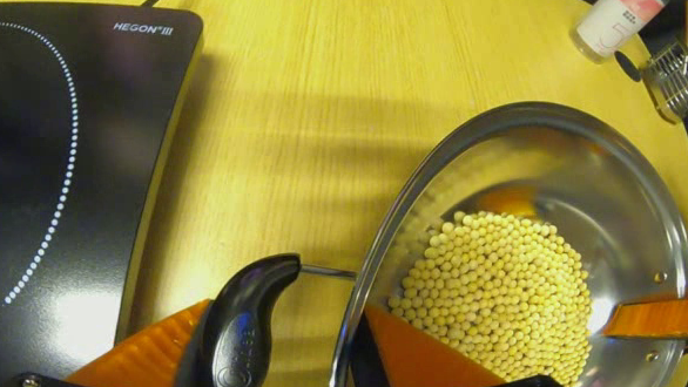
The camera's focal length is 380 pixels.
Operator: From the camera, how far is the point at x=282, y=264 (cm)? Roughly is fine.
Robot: 13 cm
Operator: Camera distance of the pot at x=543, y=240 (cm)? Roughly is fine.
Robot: 22 cm
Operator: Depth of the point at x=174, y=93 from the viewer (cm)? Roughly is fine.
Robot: 16 cm
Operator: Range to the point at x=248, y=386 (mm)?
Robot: 103 mm
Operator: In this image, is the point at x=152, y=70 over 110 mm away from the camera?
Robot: yes
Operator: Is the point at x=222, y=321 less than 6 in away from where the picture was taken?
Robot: yes
